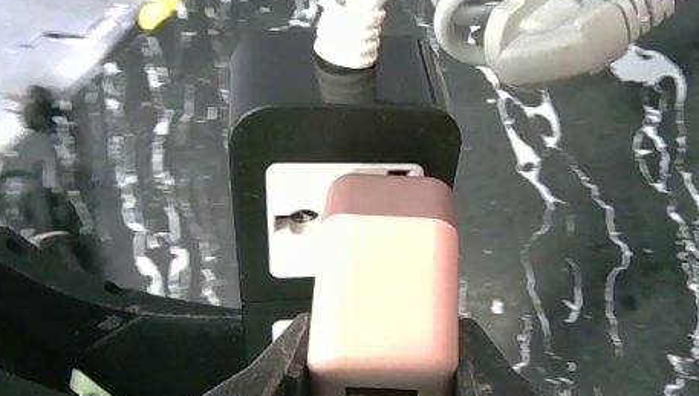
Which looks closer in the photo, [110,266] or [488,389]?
[488,389]

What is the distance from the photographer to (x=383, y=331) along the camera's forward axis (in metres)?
0.12

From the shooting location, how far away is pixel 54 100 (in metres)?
0.66

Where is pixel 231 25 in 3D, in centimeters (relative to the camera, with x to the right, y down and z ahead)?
(-7.8, -11.6, 47.1)

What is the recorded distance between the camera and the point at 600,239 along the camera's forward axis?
270 millimetres

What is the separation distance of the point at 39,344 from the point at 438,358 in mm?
151

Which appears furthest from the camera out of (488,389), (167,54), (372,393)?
(167,54)

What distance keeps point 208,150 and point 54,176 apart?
0.837ft

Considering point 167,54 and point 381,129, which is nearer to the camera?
point 381,129

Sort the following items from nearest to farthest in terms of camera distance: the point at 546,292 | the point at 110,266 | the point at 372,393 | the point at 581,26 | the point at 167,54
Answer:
the point at 372,393 → the point at 581,26 → the point at 546,292 → the point at 167,54 → the point at 110,266

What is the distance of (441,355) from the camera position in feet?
0.39

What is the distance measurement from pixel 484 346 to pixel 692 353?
0.17 m

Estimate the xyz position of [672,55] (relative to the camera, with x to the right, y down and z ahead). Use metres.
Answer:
(0.126, -0.056, 0.252)

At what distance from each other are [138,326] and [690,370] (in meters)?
0.20

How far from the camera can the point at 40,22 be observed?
0.55 m

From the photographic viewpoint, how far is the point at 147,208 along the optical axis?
1.803 ft

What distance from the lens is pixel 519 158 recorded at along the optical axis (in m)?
0.30

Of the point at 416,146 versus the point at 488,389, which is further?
the point at 416,146

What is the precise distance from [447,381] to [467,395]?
0.02 m

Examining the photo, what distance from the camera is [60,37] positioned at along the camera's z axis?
0.58m

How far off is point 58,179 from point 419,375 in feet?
2.02

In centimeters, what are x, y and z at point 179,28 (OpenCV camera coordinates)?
(-12.4, -12.4, 51.9)

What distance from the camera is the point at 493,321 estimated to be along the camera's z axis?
30.7cm
